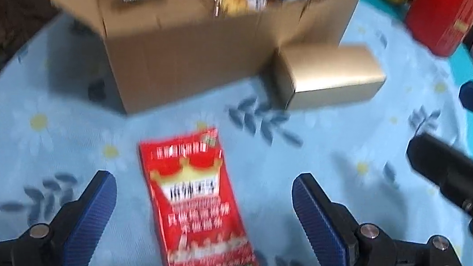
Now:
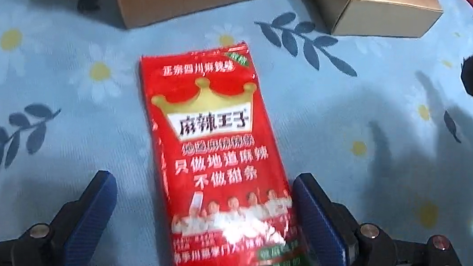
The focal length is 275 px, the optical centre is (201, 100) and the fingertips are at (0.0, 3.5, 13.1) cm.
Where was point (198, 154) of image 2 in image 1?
[183, 210]
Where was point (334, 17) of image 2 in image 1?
[287, 99]
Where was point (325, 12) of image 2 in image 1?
[281, 93]
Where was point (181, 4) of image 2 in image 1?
[167, 97]
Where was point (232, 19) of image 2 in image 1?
[206, 106]
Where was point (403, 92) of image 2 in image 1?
[345, 153]
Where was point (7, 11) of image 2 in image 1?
[33, 97]
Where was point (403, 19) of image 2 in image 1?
[349, 92]
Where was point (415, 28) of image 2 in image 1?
[361, 95]
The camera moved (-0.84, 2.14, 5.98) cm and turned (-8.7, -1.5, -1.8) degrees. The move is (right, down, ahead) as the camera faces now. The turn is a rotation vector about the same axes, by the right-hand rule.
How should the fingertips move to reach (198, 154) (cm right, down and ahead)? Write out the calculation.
Match in image 1: (183, 210)
Lens distortion: too large to triangulate
Estimated depth ≈ 11.4 cm
Right of the camera = (x − centre x) × depth / focal length = (198 − 201) × 11.4 / 275 = -0.1 cm
Down from the camera = (y − centre y) × depth / focal length = (154 − 100) × 11.4 / 275 = 2.2 cm
From the fingertips = (right, down, depth) − fingertips = (-0.1, 2.2, 11.4) − (0.0, 3.5, 13.1) = (-0.1, -1.3, -1.7) cm
Would closing now pinch that exact spot? maybe
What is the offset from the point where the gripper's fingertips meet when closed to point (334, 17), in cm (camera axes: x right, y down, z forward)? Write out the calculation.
Match in image 1: (287, 99)
Lens distortion: too large to triangulate
Estimated depth ≈ 15.0 cm
Right of the camera ≈ 8.2 cm
Down from the camera ≈ -5.1 cm
From the fingertips = (right, down, depth) − fingertips = (8.2, -5.1, 15.0) − (0.0, 3.5, 13.1) = (8.2, -8.6, 1.9) cm
Would closing now pinch that exact spot? no
